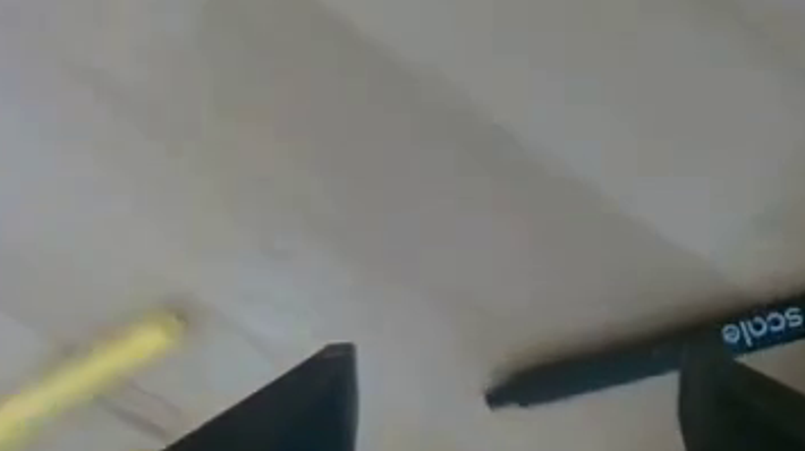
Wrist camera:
If the gripper has to get away from the short yellow pencil seen at <48, 395>, which way should it move vertically in the image, down or up?
[A] up [B] down
Answer: A
Which sideways direction should the gripper take to stay clear of the black pen seen at <797, 322>?
[A] right [B] left
Answer: B
To reach the black pen seen at <797, 322>, does the short yellow pencil seen at <48, 395> need to go left or right, judging by the image?
[A] left [B] right
Answer: B
Please state whether the short yellow pencil seen at <48, 395> is down or up from the black pen seen at <797, 322> in the image frame.
[A] down [B] up
Answer: A
